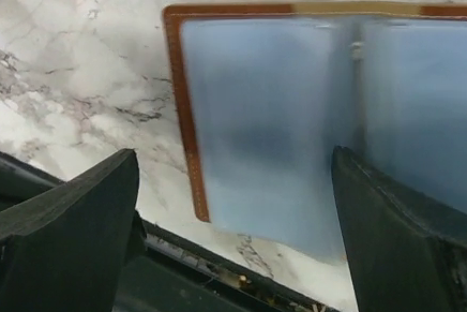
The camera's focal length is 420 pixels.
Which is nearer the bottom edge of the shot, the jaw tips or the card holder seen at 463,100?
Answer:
the jaw tips
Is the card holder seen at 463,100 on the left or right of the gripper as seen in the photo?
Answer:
right
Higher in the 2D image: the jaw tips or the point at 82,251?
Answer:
the jaw tips
